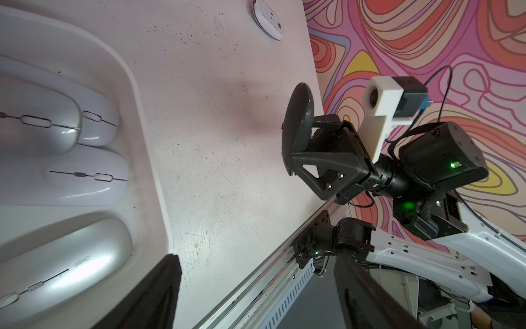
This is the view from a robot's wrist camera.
How far are the pincers' tips from the white mouse at pixel (99, 111) in cm? Digits only.
22.7

